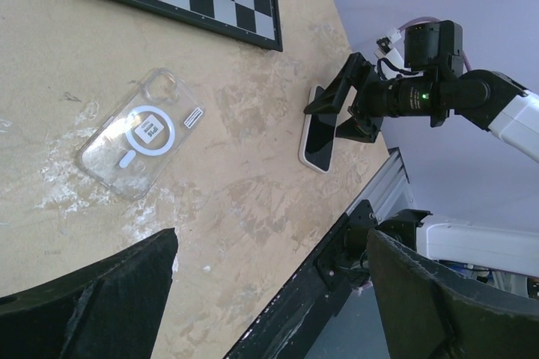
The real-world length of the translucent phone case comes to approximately 150 mm.
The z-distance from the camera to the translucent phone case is 340 mm.
